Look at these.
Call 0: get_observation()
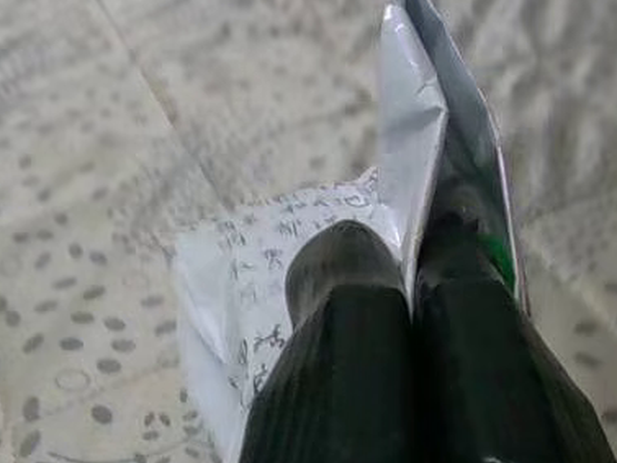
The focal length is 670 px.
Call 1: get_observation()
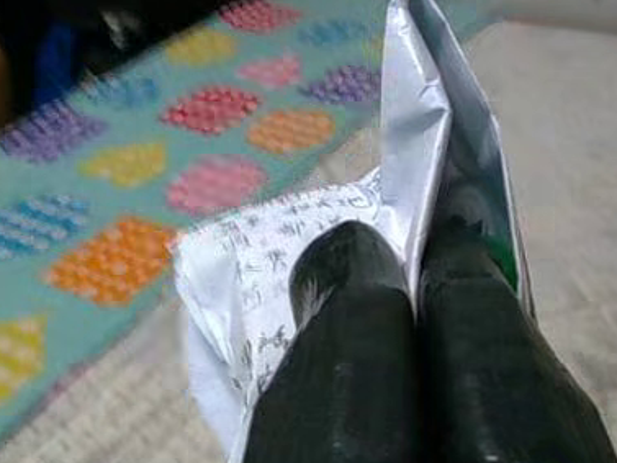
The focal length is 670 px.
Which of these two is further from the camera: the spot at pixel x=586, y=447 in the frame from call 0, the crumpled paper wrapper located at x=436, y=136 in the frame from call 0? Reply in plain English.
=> Probably the crumpled paper wrapper located at x=436, y=136 in the frame from call 0.
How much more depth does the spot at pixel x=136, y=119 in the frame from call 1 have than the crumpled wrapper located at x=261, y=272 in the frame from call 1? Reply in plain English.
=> Approximately 0.940 meters.
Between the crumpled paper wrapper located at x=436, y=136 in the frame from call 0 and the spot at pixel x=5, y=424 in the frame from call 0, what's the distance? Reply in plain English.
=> They're about 0.189 meters apart.
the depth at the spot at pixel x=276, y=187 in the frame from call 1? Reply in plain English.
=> About 0.882 meters.
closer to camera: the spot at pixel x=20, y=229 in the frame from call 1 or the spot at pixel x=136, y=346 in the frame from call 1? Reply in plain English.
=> The spot at pixel x=136, y=346 in the frame from call 1 sits closer.
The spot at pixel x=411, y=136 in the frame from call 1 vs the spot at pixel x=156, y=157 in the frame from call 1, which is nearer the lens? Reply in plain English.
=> the spot at pixel x=411, y=136 in the frame from call 1
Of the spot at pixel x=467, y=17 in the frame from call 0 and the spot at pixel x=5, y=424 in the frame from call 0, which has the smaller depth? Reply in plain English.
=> The spot at pixel x=5, y=424 in the frame from call 0, I think.
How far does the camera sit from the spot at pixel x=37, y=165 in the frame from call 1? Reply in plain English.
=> The spot at pixel x=37, y=165 in the frame from call 1 sits about 0.992 meters away.
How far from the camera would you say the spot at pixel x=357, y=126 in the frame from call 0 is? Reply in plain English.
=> Its depth is about 0.333 meters.
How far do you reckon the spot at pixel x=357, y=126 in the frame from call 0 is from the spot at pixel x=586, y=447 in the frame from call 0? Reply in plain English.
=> About 0.281 meters.
